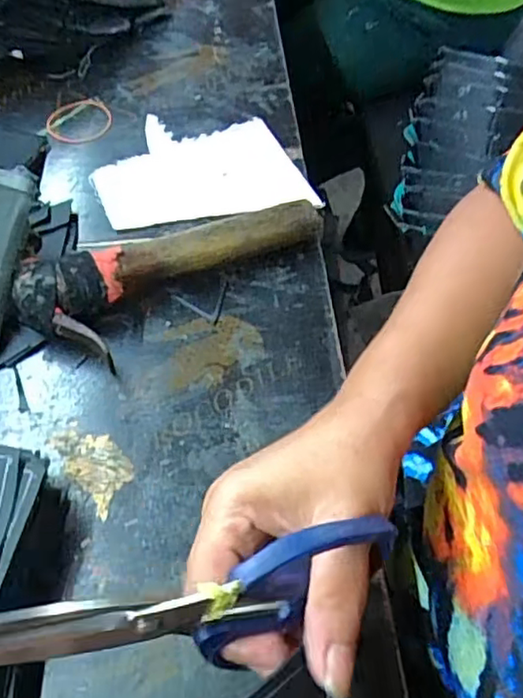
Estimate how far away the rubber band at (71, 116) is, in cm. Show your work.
Endpoints: (45, 132), (112, 113)
Physical size ≈ 6.4 cm
Apparent size = √((112 - 45)² + (132 - 113)²) = 70 px
Focal length ≈ 630 px
Distance = focal length · physical size / apparent size = 630 · 6.4 / 70 = 57.6 cm
